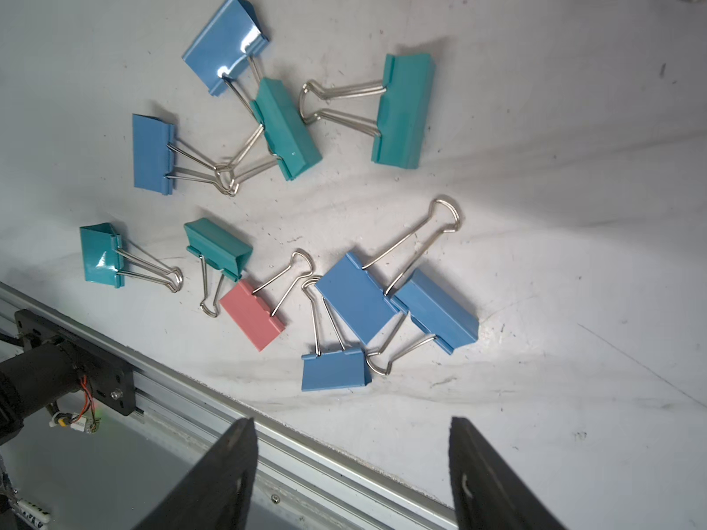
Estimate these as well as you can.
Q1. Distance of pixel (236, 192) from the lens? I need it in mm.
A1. Approx. 217 millimetres.

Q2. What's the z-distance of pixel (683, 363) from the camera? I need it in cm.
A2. Approx. 15 centimetres.

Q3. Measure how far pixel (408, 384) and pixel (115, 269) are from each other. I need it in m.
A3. Approx. 0.28 metres.

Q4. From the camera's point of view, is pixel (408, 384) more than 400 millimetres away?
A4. No.

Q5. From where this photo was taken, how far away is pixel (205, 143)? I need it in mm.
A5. Approx. 218 millimetres.

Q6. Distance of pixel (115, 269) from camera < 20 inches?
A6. Yes.

